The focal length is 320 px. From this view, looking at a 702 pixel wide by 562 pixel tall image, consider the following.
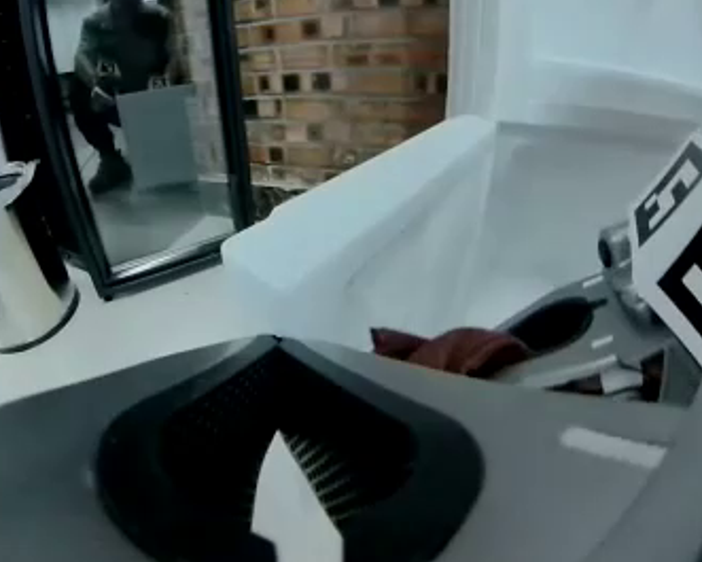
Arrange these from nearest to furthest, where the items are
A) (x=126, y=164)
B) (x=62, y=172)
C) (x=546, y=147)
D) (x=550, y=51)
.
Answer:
(x=550, y=51)
(x=546, y=147)
(x=62, y=172)
(x=126, y=164)

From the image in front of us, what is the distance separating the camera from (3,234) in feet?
1.131

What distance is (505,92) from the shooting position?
0.802ft

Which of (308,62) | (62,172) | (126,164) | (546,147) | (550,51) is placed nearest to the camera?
(550,51)

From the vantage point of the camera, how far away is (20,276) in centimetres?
39.8

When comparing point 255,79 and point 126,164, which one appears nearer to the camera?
point 126,164

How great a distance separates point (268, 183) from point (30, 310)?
2.086 feet

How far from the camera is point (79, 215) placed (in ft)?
1.421

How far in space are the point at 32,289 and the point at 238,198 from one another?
18.38 inches

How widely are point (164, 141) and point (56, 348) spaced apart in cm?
47.2

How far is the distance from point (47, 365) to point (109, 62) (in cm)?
57.6

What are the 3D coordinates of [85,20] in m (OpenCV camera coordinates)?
(-0.415, -0.398, 0.276)

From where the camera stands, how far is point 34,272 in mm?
428

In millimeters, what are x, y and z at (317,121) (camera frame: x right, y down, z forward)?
(-69, -367, 679)

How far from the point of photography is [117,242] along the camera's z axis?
21.19 inches

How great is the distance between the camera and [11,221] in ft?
1.160

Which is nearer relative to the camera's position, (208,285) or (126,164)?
(126,164)

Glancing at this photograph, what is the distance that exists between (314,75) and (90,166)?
1.692 feet

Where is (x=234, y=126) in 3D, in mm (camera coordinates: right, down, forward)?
(-225, -300, 545)

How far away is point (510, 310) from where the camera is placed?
0.543 m

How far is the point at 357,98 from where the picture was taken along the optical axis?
2.067 feet

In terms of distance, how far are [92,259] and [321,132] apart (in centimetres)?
57.8
